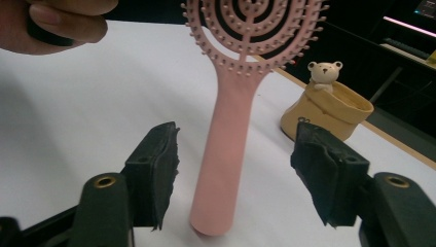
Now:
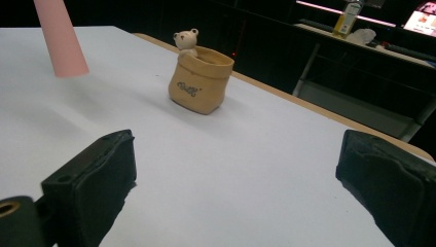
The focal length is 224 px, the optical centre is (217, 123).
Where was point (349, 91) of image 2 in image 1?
[424, 126]
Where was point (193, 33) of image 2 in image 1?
[337, 67]
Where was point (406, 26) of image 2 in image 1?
out of view
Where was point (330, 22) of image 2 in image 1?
[421, 45]
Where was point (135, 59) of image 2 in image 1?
hidden
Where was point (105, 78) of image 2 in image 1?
[211, 92]
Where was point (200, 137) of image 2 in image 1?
hidden
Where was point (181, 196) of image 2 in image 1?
out of view
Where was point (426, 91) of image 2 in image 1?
out of view
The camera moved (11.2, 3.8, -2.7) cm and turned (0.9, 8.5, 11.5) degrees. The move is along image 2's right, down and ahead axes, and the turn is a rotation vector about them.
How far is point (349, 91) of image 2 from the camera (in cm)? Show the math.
Match in image 1: (424, 126)
Lens distortion: small
Without the rotation = (424, 126) rotated by (-0.9, -8.5, -11.5) degrees = (367, 95)
Disparity in x = 367 − 349 = 18 px
Pixels from centre = 367 − 217 = 150 px
Depth = (focal length × move right − pixels from centre × move ahead) ÷ disparity = (224 × 11.2 − 150 × (-2.7)) ÷ 18 = (2508.8 − (-405)) ÷ 18 = 2913.8 ÷ 18 = 161.9 cm
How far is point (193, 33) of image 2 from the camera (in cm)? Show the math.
Match in image 1: (337, 67)
Lens distortion: small
Without the rotation = (337, 67) rotated by (-0.9, -8.5, -11.5) degrees = (285, 56)
Disparity in x = 285 − 193 = 92 px
Pixels from centre = 285 − 217 = 68 px
Depth = (focal length × move right − pixels from centre × move ahead) ÷ disparity = (224 × 11.2 − 68 × (-2.7)) ÷ 92 = (2508.8 − (-183.6)) ÷ 92 = 2692.4 ÷ 92 = 29.3 cm
